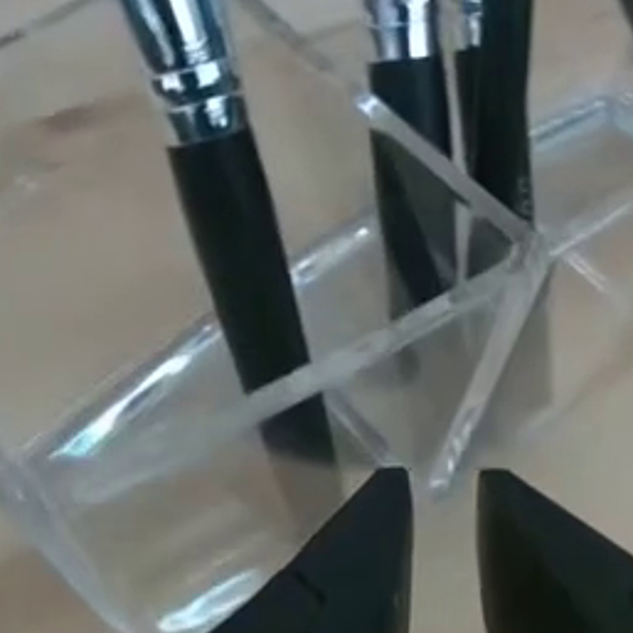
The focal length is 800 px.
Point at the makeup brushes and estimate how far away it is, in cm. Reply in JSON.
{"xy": [208, 166], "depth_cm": 12.3}
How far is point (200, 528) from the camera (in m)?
0.14
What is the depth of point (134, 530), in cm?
14.3
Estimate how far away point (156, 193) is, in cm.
18.9
